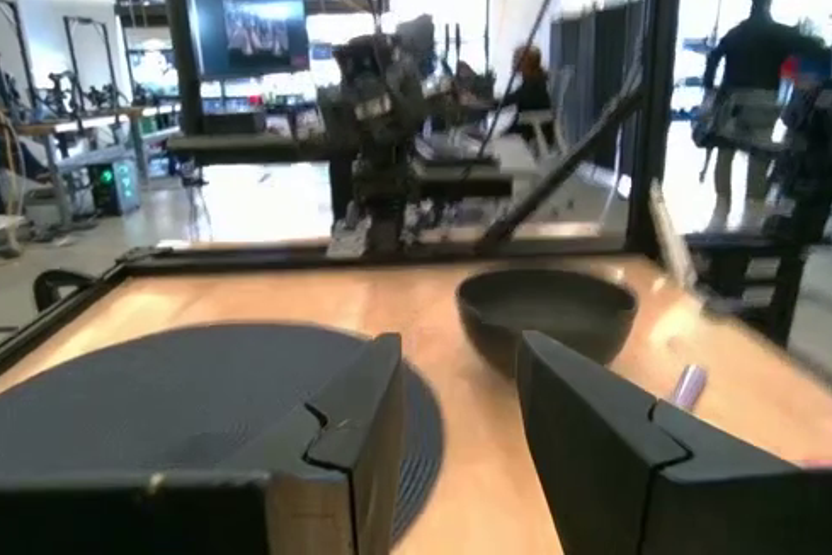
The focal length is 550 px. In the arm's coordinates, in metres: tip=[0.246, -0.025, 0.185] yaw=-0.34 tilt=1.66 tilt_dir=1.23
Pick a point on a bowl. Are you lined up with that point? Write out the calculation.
Bowl: at (560, 302)
Spot straight below the gripper: below the picture
Error right in the picture ≈ 0.128 m
Error up in the picture ≈ 0.381 m
Picture right, in the arm's axes = (cos(yaw), sin(yaw)) = (cos(-0.34), sin(-0.34)) = (0.943, -0.333)
Picture up, in the arm's axes = (-sin(yaw), cos(yaw)) = (0.333, 0.943)
Move = error right × picture right + error up × picture up = 0.128 × (0.943, -0.333) + 0.381 × (0.333, 0.943) = (0.248, 0.317) m
New position = tip + move = (0.246, -0.025) + (0.248, 0.317) = (0.494, 0.292) m
Distance to move = √(0.248² + 0.317²) = 0.402 m
Lined up (within 0.02 m)? 0.402 ≥ 0.02, so no
